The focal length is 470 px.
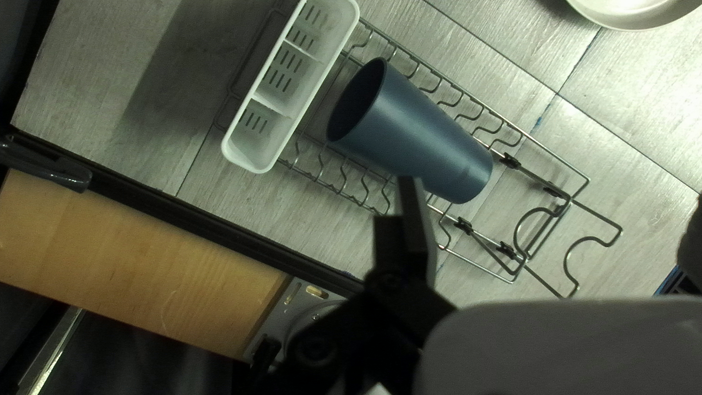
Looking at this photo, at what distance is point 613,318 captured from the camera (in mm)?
76

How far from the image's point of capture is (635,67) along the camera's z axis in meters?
0.52

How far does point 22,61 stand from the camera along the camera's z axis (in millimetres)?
421

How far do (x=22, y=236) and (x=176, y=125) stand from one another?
0.19 m

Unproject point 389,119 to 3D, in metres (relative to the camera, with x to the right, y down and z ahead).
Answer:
(0.032, -0.064, 0.389)

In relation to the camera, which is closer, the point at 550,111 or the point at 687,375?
the point at 687,375

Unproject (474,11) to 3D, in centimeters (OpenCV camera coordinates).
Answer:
(12.4, -18.8, 46.9)

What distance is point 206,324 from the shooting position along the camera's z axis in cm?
53.8

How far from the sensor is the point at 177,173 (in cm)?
47.4

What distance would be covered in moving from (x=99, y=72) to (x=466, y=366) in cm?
45.8

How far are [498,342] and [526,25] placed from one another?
484 mm

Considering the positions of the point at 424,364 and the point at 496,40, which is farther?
the point at 496,40

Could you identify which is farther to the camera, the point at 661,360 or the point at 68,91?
the point at 68,91

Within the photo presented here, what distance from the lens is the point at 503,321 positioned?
0.250ft

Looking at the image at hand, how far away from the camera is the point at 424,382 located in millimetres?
72

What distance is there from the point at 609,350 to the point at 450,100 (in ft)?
1.47

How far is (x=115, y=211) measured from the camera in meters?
0.48

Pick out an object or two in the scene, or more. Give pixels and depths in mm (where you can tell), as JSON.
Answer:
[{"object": "wire rack", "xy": [537, 224]}, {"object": "blue cup", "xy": [406, 132], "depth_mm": 396}, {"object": "caddy", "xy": [288, 73], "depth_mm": 436}]
